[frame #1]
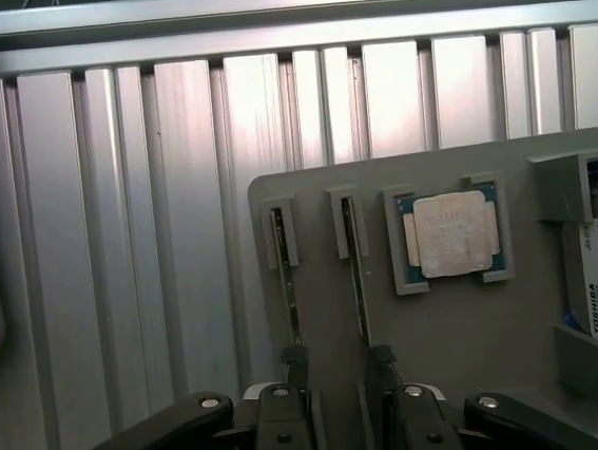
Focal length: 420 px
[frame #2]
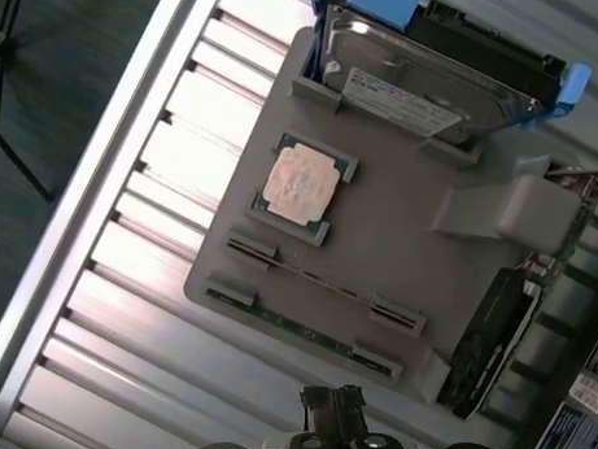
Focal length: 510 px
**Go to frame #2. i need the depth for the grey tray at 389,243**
The range from the camera to the grey tray at 389,243 is 35.6 centimeters.

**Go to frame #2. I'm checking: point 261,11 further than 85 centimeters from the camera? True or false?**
false

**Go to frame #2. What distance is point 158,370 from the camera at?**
The camera depth at point 158,370 is 36.9 centimeters.

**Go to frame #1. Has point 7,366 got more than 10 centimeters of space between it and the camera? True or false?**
true

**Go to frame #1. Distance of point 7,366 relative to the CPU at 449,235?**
Straight-line distance, the CPU at 449,235 to point 7,366: 26.6 centimeters.

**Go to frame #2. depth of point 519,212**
The distance from the camera to point 519,212 is 22.1 centimeters.

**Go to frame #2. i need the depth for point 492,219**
The range from the camera to point 492,219 is 24.1 centimeters.

